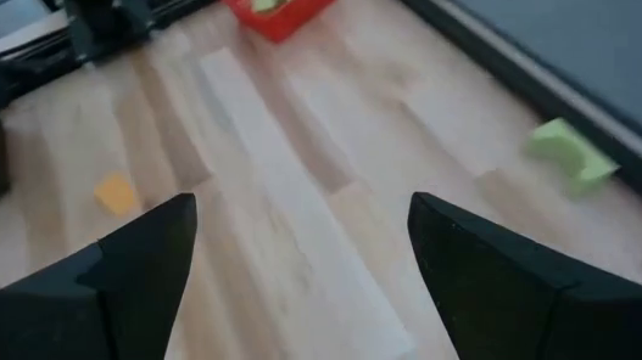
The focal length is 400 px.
Measured left/right from the fingertips, the light green cube at (558,142) sits 9.7 in right.
The remaining forward travel before the fingers are even with the light green cube at (558,142) is 9.1 in.
